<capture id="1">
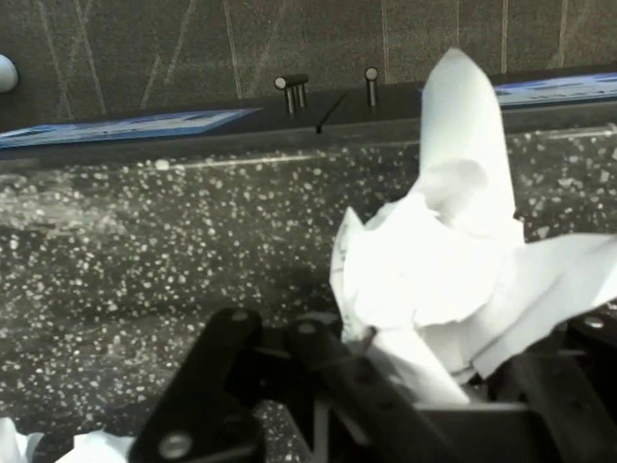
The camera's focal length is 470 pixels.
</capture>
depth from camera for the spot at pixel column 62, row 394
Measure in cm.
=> About 20.3 cm from the camera.
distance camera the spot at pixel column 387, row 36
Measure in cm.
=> Depth: 90.4 cm.
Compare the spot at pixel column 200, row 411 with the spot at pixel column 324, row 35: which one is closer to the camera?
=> Looks like the spot at pixel column 200, row 411.
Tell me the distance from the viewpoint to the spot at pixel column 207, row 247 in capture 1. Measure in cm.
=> It's roughly 17.2 cm from the lens.
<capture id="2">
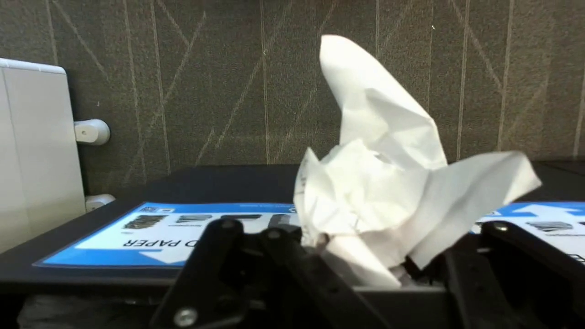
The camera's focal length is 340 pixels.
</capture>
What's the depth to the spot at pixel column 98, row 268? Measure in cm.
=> I'd estimate 34.3 cm.
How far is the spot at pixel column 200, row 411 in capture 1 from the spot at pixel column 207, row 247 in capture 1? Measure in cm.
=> It's about 8.7 cm.
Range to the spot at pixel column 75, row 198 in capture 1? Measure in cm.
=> Depth: 17.2 cm.
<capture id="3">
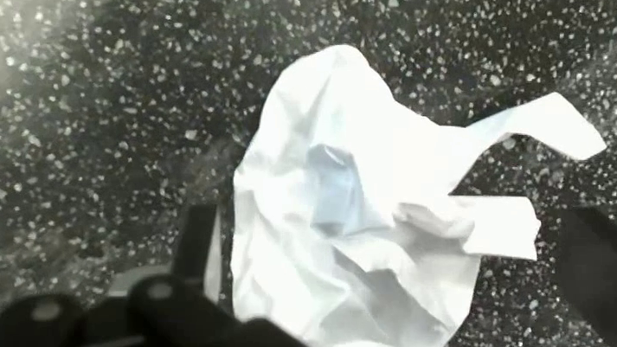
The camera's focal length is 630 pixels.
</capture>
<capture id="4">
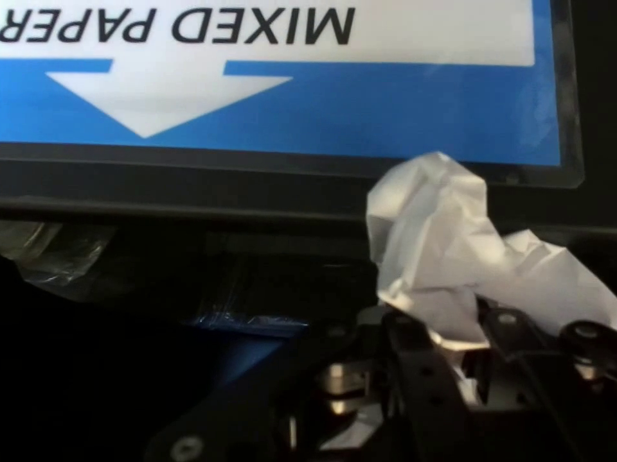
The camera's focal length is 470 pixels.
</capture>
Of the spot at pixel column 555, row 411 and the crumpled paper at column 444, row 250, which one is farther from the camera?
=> The crumpled paper at column 444, row 250 is the farther one.
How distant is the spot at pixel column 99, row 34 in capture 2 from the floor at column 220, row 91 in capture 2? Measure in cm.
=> roughly 37.5 cm
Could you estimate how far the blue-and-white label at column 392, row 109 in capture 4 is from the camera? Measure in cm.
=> Approximately 15.9 cm.
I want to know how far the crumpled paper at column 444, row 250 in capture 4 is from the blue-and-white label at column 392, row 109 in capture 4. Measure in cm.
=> Around 5.5 cm.
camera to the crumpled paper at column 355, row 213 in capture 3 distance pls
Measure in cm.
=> 21.8 cm from the camera.
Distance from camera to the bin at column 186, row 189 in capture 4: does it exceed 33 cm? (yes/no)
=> No.
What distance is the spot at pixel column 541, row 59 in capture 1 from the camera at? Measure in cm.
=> Estimated at 88.0 cm.
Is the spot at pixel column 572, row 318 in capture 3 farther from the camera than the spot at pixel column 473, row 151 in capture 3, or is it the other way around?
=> The more distant is the spot at pixel column 572, row 318 in capture 3.
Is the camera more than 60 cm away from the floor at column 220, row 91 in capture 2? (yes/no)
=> Yes.
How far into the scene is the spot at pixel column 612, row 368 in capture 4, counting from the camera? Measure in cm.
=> Depth: 10.1 cm.
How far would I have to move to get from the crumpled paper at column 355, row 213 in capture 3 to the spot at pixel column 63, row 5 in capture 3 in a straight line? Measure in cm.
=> That's roughly 11.7 cm.
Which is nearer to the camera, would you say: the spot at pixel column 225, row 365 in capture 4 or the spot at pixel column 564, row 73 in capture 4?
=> The spot at pixel column 564, row 73 in capture 4, I think.
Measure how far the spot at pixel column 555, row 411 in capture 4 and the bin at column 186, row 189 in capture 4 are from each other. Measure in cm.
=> About 12.7 cm, straight-line.
